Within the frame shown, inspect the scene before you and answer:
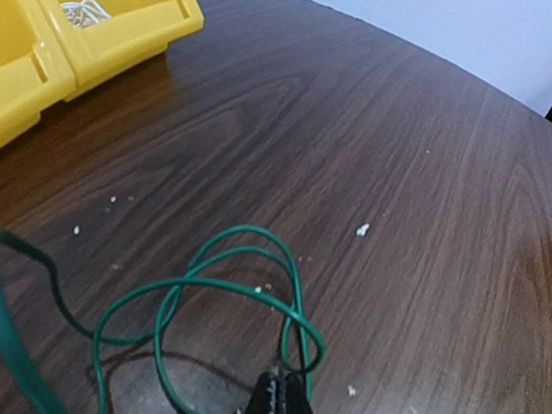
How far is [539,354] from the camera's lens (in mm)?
134

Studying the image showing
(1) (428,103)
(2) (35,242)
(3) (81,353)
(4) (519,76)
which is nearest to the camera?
(3) (81,353)

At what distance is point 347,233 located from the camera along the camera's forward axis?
0.164 m

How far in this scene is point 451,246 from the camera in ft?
0.566

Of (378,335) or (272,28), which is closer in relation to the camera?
(378,335)

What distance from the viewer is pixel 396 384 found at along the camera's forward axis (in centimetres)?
11.7

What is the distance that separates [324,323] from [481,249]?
10.4cm

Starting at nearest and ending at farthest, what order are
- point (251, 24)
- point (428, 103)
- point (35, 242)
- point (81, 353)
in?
1. point (81, 353)
2. point (35, 242)
3. point (428, 103)
4. point (251, 24)

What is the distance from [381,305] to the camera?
0.140 meters

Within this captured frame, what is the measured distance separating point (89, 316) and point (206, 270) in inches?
1.83

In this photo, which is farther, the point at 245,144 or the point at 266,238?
the point at 245,144

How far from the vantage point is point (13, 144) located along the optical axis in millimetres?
156

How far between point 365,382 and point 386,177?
0.119 m

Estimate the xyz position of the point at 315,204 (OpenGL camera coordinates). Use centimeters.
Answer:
(1.8, 0.1, -17.2)

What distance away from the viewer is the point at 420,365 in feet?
0.406

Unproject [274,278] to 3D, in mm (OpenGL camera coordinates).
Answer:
(0, -27, -139)

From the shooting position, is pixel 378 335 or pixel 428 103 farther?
pixel 428 103

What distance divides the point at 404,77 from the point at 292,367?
0.298 m

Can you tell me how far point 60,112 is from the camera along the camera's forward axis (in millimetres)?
181

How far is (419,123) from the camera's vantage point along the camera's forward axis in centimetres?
25.9

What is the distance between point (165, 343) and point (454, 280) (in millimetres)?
128

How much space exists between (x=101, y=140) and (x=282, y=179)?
0.312 ft

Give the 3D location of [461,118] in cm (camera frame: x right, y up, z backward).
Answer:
(16.3, 7.7, -29.0)
